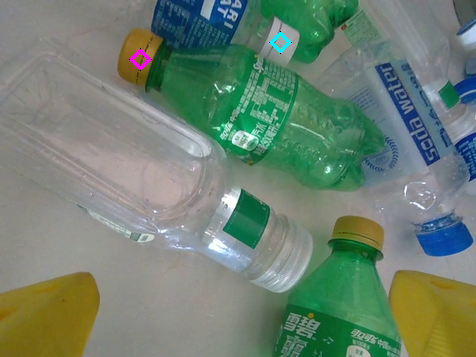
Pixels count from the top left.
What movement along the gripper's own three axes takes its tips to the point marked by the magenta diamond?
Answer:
Shift 5 cm left, 6 cm up and 9 cm forward.
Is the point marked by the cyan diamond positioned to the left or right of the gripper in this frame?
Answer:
From what I can see, right.
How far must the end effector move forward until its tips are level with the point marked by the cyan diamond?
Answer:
Roughly 14 cm ahead of the tips.
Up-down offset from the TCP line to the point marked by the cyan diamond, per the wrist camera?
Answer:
A correction of 7 cm up.
